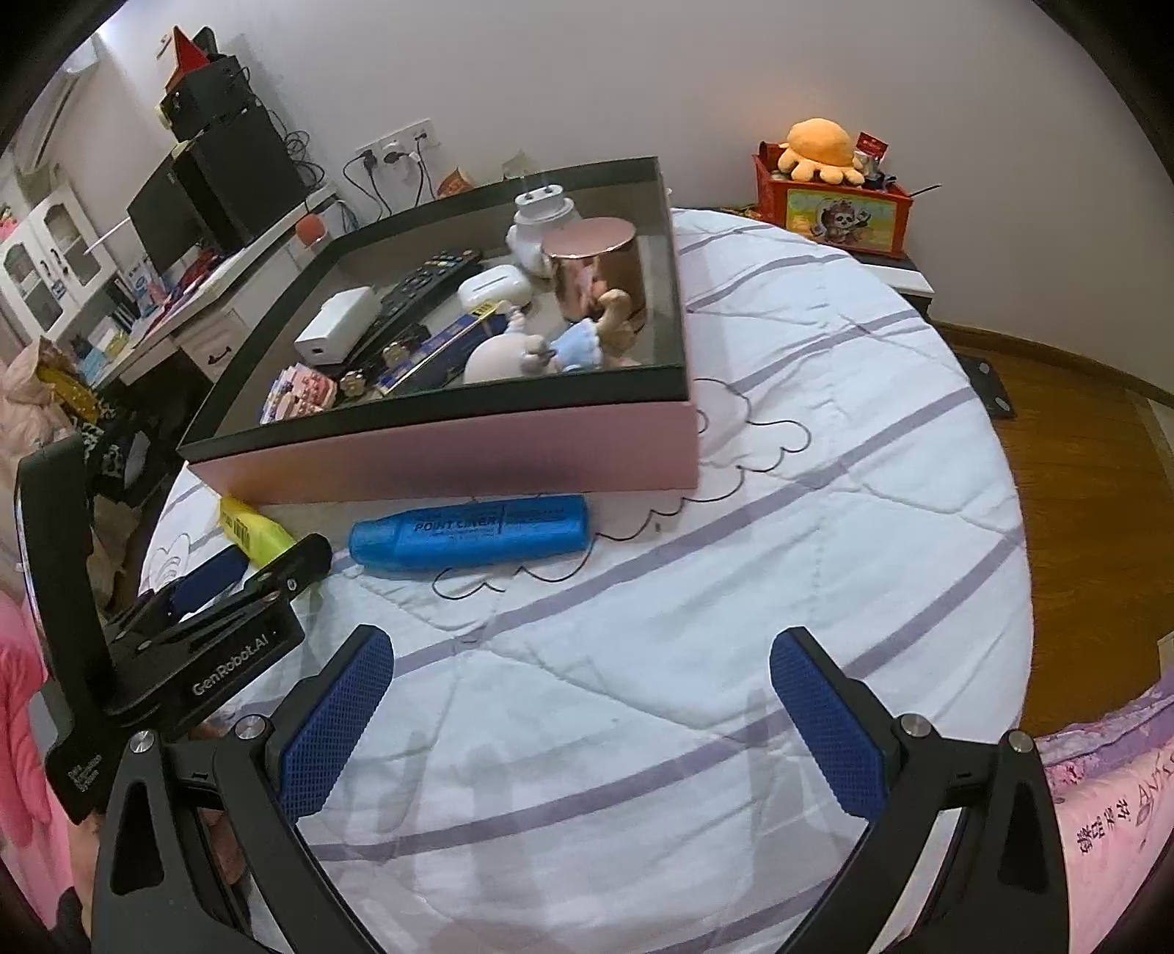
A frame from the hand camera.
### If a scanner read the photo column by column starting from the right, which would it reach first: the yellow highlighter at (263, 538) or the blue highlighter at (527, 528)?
The blue highlighter

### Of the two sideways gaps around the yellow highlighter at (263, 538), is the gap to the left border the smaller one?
Yes

